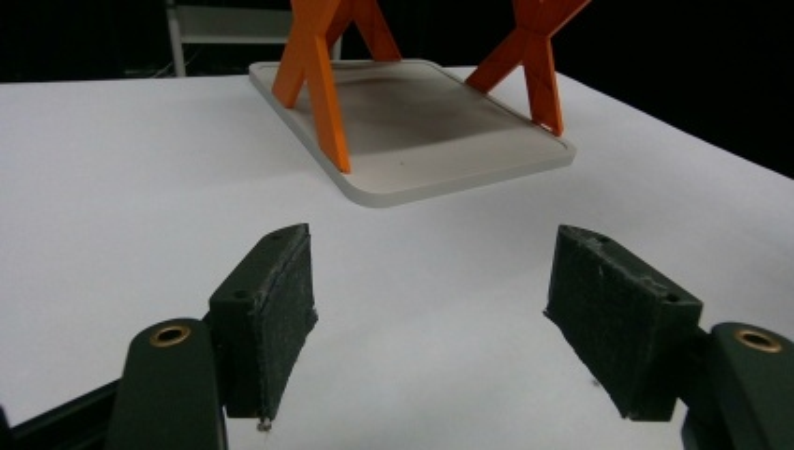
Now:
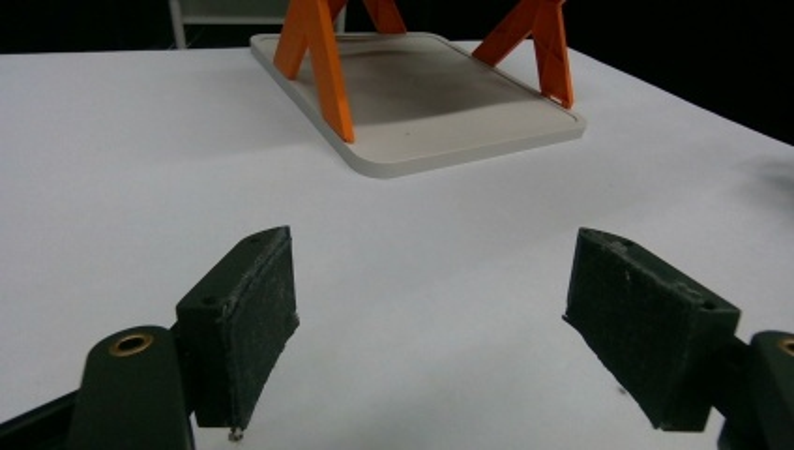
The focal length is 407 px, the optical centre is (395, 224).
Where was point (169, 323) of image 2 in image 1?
hidden
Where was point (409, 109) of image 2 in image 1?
[403, 138]
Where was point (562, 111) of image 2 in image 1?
[553, 139]
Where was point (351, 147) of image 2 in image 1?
[347, 177]
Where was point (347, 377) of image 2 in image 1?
[343, 412]
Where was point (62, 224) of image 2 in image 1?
[63, 256]
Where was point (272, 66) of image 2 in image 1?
[270, 95]
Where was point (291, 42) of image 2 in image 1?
[289, 73]
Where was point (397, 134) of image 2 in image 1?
[392, 163]
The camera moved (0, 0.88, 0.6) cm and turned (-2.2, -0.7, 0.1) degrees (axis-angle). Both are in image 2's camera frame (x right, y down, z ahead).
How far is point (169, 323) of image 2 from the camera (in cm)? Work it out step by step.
In image 1: hidden, so can't triangulate
Estimated depth ≈ 16.4 cm
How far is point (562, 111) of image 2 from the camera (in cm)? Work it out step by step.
In image 1: (553, 139)
Lens distortion: small
Without the rotation = (553, 139) rotated by (2.2, 0.7, -0.1) degrees = (560, 122)
Disparity in y = 122 − 111 = 11 px
Pixels from centre = 122 − 224 = -102 px
Depth = (focal length × move down − pixels from centre × move ahead) ÷ disparity = (407 × 0.88 − (-102) × 0.6) ÷ 11 = (358.16 − (-61.2)) ÷ 11 = 419.36 ÷ 11 = 38.1 cm
